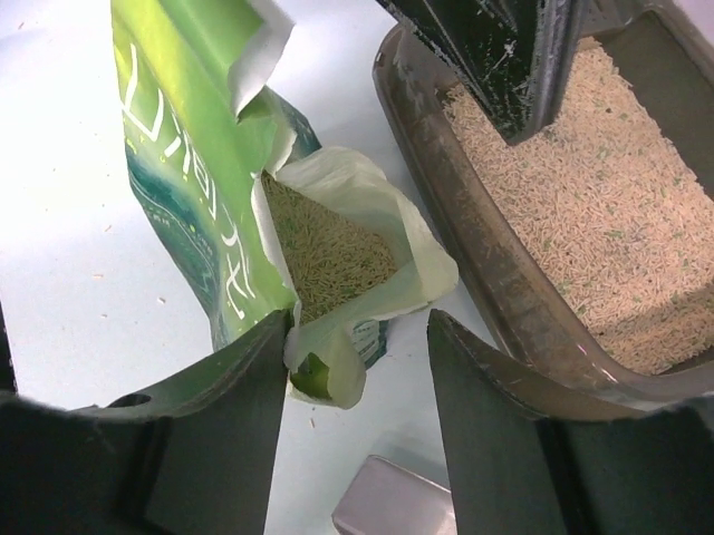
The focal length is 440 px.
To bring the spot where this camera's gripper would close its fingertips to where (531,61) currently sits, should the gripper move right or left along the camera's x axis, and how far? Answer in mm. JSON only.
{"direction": "right", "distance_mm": 52}

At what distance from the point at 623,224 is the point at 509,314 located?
0.163 metres

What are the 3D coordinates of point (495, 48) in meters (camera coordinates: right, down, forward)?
(0.042, -0.069, 0.135)

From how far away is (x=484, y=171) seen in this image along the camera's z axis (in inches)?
15.36

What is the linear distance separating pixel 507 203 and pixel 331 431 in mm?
241

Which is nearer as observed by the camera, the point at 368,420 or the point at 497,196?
the point at 368,420

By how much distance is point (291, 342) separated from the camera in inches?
5.39

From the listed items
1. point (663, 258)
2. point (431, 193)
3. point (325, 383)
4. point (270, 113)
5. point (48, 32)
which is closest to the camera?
point (270, 113)

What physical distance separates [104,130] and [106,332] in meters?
0.189

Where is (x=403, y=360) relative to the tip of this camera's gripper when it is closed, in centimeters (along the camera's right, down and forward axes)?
(3.4, 5.6, 20.2)

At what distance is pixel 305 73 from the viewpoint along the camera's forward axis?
420 mm

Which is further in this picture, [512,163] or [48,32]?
[48,32]

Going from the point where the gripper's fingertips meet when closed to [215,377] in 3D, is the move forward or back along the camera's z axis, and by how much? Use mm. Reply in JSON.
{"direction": "back", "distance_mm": 61}

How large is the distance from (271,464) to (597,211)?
35.7 centimetres

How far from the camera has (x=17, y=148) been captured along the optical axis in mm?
395

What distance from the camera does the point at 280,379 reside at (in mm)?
134

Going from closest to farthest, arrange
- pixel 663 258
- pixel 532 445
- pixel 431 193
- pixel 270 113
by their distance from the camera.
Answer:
1. pixel 532 445
2. pixel 270 113
3. pixel 431 193
4. pixel 663 258

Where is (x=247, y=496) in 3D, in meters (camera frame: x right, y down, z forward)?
(-0.026, 0.050, 0.097)

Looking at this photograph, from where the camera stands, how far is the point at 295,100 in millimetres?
412

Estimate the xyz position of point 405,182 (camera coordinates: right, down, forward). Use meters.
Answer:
(0.039, -0.079, 0.393)

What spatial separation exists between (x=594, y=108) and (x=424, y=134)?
20.2 centimetres

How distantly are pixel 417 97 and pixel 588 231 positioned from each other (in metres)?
0.185

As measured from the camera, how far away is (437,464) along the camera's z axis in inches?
12.95

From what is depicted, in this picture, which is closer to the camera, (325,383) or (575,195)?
(325,383)

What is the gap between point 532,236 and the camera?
375mm

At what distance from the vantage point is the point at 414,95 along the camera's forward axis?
1.042 ft

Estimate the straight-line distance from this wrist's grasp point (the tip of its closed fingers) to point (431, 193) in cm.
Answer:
19.2
